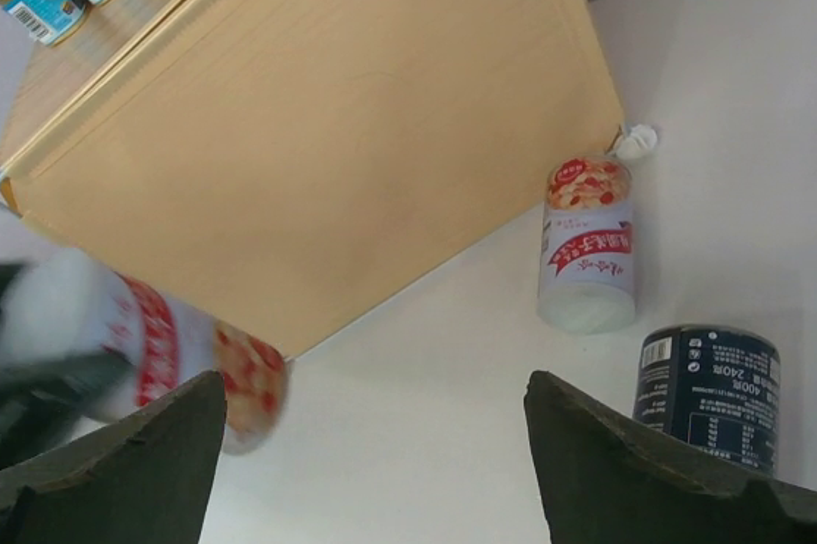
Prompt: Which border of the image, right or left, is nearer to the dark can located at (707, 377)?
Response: right

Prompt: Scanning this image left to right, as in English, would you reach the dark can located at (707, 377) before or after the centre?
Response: after

